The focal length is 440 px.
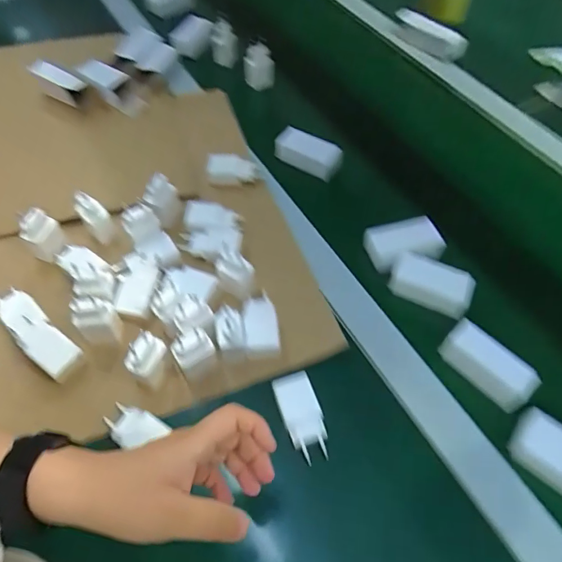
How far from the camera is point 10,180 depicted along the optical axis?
31.29 inches

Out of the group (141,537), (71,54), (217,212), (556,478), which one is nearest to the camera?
(141,537)

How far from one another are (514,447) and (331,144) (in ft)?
1.510

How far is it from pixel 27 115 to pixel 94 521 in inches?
27.63

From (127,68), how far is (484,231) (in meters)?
0.639

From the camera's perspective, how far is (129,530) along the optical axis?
25.4 cm

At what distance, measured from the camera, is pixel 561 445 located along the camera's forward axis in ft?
1.420

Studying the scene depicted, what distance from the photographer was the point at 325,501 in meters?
0.419

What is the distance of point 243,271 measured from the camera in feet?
1.648

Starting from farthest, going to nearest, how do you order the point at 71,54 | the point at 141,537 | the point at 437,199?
the point at 71,54, the point at 437,199, the point at 141,537

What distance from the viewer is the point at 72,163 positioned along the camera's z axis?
749mm

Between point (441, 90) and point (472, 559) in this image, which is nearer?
point (472, 559)

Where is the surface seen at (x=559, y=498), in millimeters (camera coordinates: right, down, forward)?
(271, 212, 426)

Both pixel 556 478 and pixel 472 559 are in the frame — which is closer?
pixel 472 559

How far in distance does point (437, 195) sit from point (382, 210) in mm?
100

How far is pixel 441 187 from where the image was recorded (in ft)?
2.292

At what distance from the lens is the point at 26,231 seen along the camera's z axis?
52.5cm

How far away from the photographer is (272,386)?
0.448 metres

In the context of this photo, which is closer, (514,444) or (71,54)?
(514,444)

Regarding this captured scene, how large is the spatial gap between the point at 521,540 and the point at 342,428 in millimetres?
196

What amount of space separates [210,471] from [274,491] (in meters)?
0.124

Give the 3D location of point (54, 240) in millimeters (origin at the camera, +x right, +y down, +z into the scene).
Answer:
(-286, -51, 555)

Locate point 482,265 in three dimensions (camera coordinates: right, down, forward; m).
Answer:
(0.314, -0.024, 0.683)
